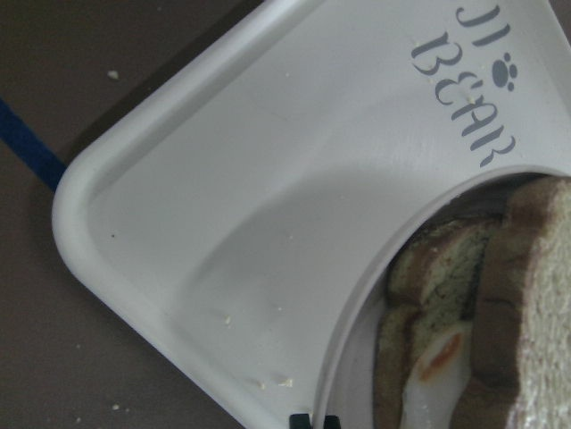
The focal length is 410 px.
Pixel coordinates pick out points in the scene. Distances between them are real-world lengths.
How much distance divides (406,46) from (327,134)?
62 mm

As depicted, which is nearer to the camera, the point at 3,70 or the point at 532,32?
the point at 3,70

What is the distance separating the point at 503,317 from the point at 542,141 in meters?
0.154

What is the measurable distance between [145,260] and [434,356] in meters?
0.119

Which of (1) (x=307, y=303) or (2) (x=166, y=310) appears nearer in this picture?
(2) (x=166, y=310)

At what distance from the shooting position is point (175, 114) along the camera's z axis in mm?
169

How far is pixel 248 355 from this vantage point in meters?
0.191

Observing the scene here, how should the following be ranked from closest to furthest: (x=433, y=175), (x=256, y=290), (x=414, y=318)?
(x=414, y=318), (x=256, y=290), (x=433, y=175)

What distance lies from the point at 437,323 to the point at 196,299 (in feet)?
0.324

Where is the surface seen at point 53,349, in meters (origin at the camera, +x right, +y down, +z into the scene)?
(-0.091, 0.052, 0.163)

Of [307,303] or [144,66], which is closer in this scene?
[144,66]

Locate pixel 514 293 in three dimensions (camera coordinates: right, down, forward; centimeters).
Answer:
(7.8, 2.6, 14.1)

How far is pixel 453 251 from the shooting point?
0.157 meters

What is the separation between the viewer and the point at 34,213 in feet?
0.512

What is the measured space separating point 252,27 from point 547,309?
157 mm

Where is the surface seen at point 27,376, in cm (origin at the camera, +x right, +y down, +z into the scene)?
(-10.0, 6.2, 16.0)

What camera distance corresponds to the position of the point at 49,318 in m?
0.161

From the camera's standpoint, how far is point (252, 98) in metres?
0.182

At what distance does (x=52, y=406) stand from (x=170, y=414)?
0.047m

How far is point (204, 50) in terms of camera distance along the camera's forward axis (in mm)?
173

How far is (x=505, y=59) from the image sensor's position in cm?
23.2

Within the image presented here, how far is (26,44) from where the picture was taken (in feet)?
0.494

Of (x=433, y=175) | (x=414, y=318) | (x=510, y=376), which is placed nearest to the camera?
(x=510, y=376)
